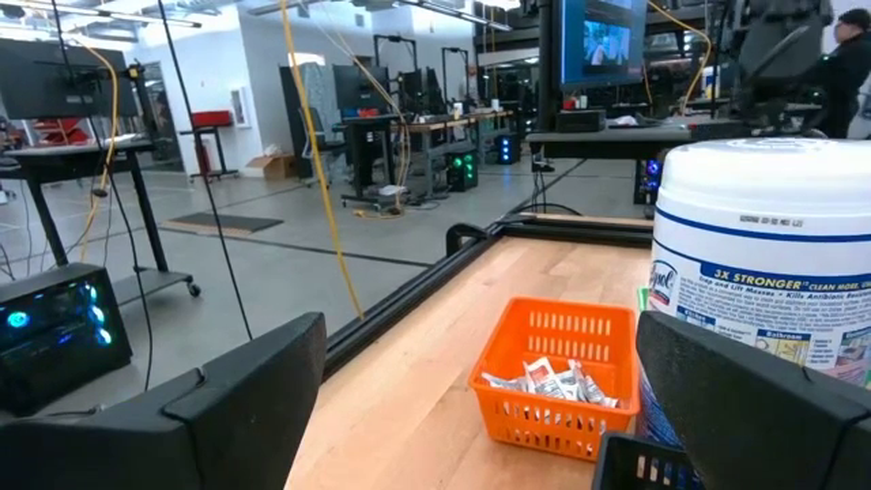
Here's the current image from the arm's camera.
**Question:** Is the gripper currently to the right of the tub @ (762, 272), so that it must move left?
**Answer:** no

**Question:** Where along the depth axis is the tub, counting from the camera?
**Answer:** 0.179 metres.

